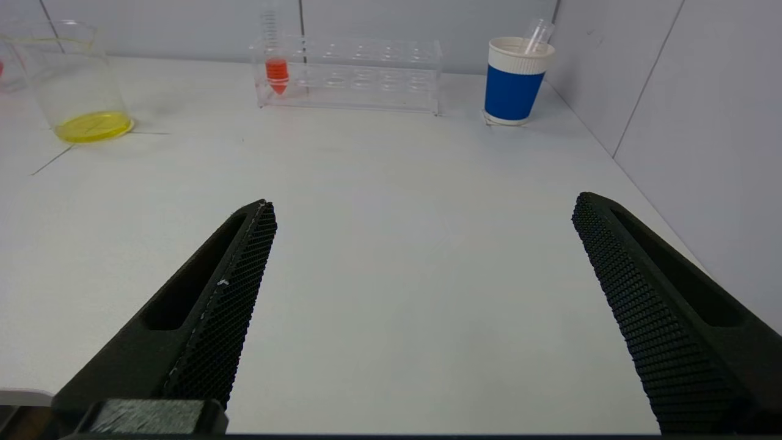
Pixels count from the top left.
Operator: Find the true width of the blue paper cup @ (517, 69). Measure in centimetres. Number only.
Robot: 6.3
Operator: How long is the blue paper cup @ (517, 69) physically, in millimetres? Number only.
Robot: 109
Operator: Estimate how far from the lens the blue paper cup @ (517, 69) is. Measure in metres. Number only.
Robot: 0.455
